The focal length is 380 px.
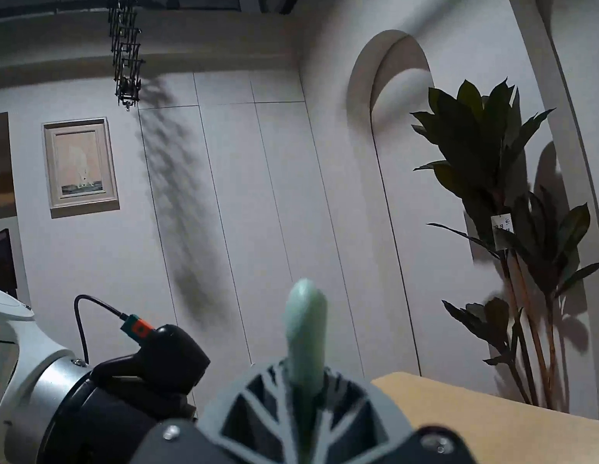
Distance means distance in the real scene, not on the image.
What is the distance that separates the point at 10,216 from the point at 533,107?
2.99m

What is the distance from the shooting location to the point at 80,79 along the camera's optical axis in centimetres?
227.9

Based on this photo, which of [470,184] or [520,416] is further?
[470,184]

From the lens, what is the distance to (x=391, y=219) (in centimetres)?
248.2

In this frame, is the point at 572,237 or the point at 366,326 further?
the point at 366,326

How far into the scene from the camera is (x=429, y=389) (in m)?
0.58

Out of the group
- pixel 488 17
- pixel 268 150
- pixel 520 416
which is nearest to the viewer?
pixel 520 416

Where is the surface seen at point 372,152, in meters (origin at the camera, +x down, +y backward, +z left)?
(-0.535, -2.508, -0.486)

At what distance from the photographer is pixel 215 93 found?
8.510 feet

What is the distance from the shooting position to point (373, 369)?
2.57 meters

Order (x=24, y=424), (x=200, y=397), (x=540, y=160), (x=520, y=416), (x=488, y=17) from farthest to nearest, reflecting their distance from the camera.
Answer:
1. (x=200, y=397)
2. (x=488, y=17)
3. (x=540, y=160)
4. (x=520, y=416)
5. (x=24, y=424)

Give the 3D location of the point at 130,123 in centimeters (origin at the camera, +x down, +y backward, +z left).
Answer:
(-69.7, -235.1, 106.9)

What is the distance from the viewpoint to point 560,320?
1280 mm

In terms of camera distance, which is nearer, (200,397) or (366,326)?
(200,397)

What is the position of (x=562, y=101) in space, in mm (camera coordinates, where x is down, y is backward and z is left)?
(-505, -1313, -993)

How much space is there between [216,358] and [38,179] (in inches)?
59.52

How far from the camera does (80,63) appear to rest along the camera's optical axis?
90.33 inches

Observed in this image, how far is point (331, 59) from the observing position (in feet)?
8.25

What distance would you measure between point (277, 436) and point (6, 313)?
0.21 metres

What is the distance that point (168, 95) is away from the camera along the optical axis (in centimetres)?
247.0

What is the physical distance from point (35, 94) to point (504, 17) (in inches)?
100.45

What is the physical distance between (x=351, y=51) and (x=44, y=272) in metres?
2.24

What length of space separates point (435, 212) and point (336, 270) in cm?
86.6
